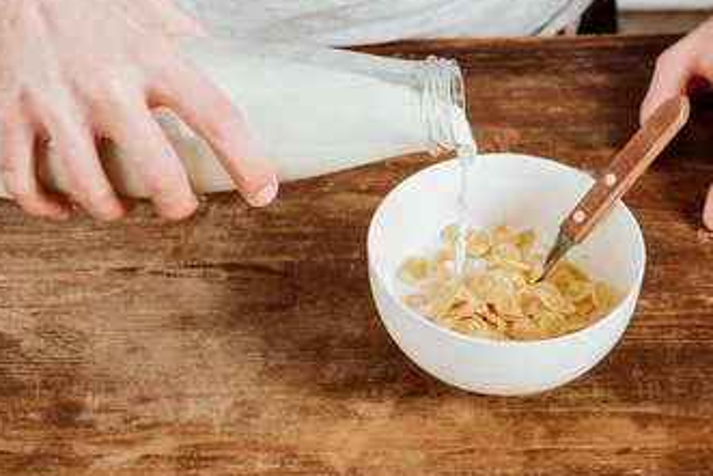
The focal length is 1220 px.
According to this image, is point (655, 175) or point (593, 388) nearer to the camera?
point (593, 388)

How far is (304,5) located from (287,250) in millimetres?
364

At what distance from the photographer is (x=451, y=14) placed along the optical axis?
1.17m

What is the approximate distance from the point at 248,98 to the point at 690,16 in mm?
1830

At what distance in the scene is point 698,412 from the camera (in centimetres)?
75

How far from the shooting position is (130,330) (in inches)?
31.9

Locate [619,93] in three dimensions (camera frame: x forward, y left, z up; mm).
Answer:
(982, -213, 117)

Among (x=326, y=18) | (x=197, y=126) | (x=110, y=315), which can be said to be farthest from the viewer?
(x=326, y=18)

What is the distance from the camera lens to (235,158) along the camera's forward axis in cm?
69

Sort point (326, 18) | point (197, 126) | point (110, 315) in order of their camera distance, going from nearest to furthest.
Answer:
1. point (197, 126)
2. point (110, 315)
3. point (326, 18)

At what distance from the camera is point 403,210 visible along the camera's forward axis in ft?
2.70

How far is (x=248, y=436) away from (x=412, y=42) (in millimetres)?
421

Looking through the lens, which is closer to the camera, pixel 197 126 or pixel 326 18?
pixel 197 126

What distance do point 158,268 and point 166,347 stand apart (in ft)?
0.25

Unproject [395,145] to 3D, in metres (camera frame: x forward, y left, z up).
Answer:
(0.73, -0.02, 0.06)

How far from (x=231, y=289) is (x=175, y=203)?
0.14 metres

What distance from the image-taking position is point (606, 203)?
794mm

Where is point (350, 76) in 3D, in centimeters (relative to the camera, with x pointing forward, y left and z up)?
(72, 0, 10)

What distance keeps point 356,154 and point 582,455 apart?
226 millimetres

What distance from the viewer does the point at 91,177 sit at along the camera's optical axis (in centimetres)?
71

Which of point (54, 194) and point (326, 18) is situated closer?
point (54, 194)

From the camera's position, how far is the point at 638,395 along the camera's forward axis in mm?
762

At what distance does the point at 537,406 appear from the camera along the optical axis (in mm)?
760
